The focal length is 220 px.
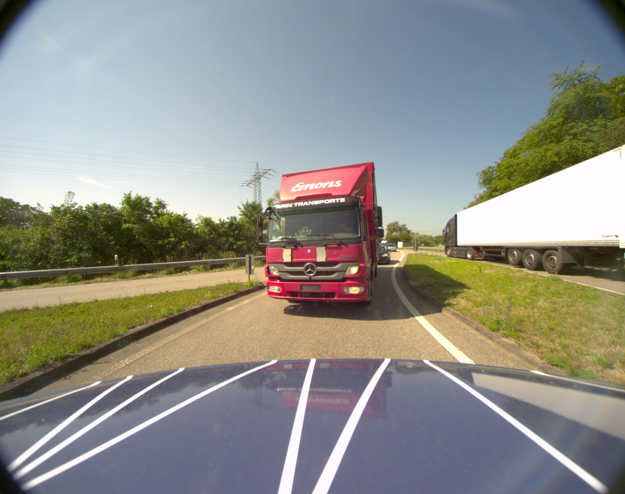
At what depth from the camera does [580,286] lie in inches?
282

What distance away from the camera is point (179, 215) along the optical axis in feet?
63.7

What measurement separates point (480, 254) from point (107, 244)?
2922cm

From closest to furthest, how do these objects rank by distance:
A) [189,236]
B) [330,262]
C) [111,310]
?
[330,262], [111,310], [189,236]

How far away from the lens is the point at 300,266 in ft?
14.5

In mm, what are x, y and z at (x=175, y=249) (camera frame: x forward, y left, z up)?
(20284, 12784, -34)

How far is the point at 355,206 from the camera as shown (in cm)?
454

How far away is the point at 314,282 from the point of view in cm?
440

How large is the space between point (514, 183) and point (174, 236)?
41011 mm

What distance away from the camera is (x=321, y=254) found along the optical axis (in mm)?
4334

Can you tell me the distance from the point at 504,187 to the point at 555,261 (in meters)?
27.0

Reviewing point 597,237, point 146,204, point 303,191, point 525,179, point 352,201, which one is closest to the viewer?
point 352,201

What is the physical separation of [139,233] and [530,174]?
39.9 meters

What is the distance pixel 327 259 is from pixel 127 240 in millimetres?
19918

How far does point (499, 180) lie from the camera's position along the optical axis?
104 feet

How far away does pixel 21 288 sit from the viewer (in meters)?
10.1

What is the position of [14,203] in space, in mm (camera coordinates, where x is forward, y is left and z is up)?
(70619, 96253, 14747)

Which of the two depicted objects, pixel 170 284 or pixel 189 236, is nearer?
pixel 170 284

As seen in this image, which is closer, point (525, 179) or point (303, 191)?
point (303, 191)

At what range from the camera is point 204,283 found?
34.4 ft

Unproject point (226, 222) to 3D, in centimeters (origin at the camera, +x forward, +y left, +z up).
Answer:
(2552, 1019, 319)

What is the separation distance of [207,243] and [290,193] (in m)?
20.2

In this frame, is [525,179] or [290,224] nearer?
[290,224]
